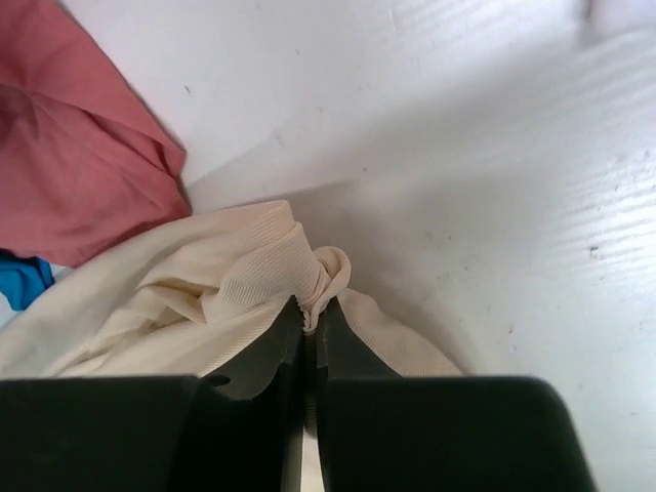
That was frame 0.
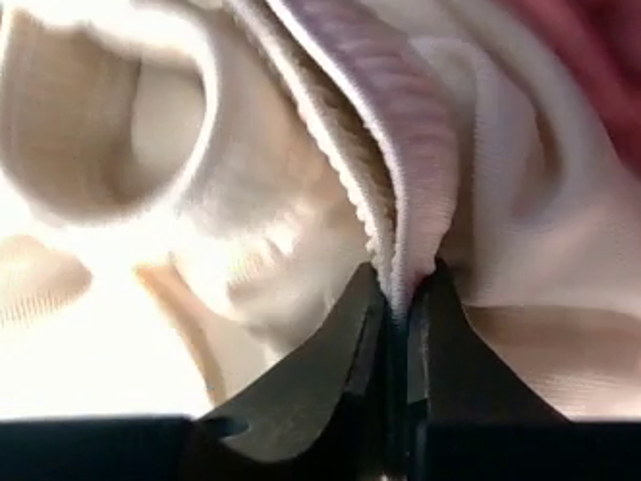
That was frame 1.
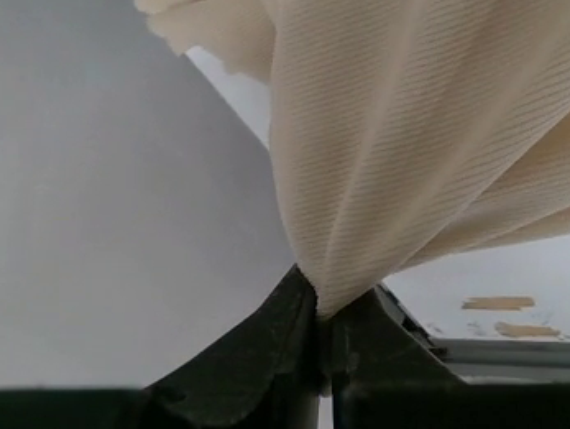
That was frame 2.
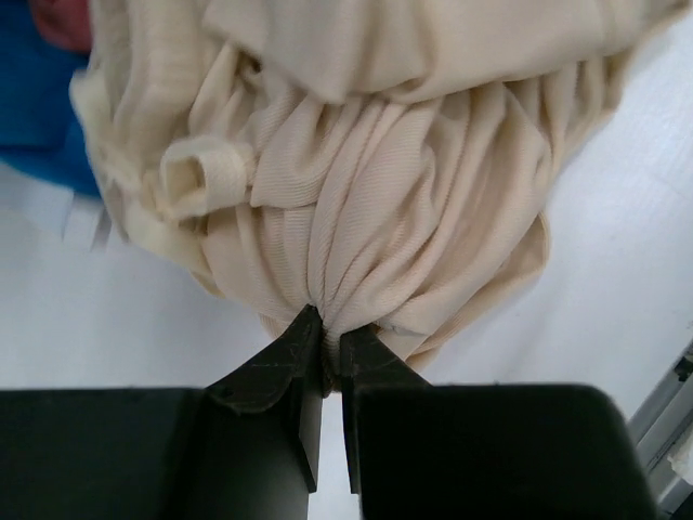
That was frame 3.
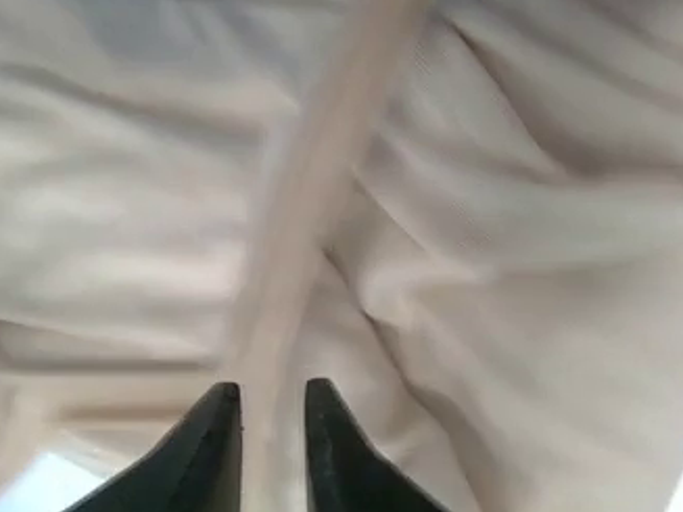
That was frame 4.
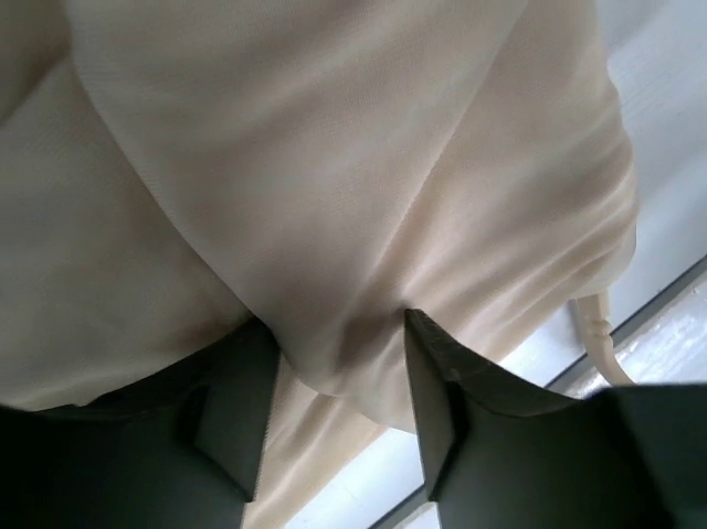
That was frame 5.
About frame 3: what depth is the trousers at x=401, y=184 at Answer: 4.7 inches
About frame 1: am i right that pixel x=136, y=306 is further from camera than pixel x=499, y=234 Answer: yes
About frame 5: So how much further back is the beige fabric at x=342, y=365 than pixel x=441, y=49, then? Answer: 1.3 inches
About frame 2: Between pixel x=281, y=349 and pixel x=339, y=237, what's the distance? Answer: 1.8 inches
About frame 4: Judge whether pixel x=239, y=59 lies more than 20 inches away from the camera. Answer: no
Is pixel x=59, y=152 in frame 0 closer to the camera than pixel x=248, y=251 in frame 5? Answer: no
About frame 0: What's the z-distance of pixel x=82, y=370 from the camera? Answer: 9.9 inches
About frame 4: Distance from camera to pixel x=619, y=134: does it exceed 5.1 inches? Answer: yes
